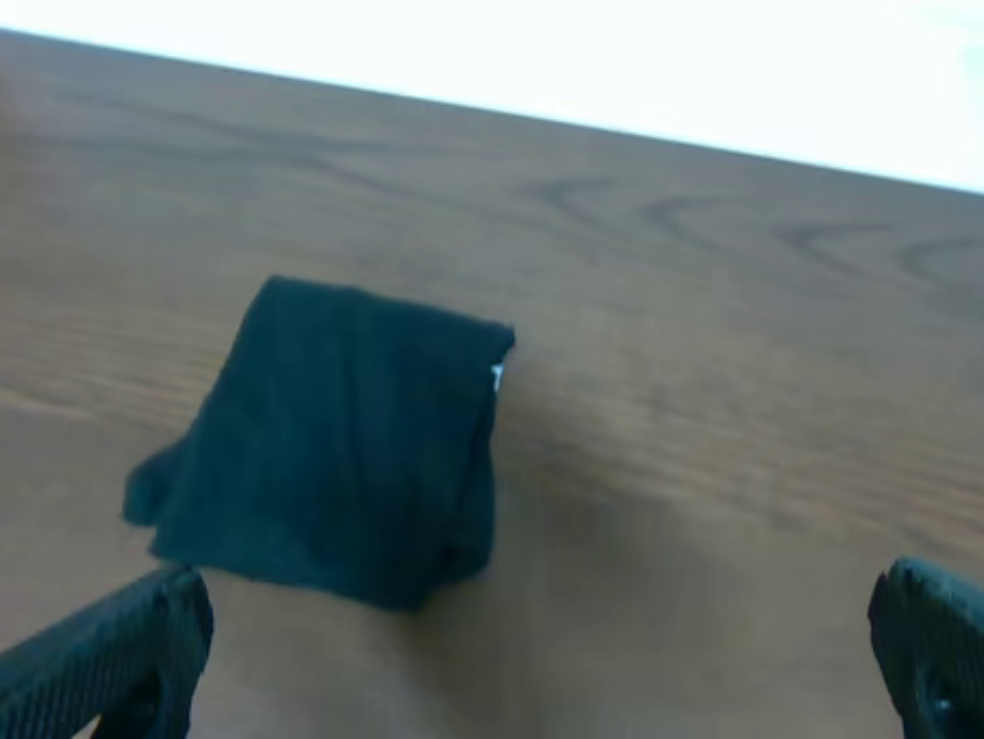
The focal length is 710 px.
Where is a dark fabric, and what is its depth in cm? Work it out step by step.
Position in the image: (318, 487)
Edges: (201, 411), (492, 475)
Span in the image = √((492 - 201)² + (475 - 411)²) = 298 px
Actual span ≈ 15.3 cm
Distance = focal length · actual span / span in the image = 710 · 15.3 / 298 = 36.5 cm
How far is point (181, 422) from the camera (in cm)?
38.9
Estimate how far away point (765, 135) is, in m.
0.58
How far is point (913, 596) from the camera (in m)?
0.09
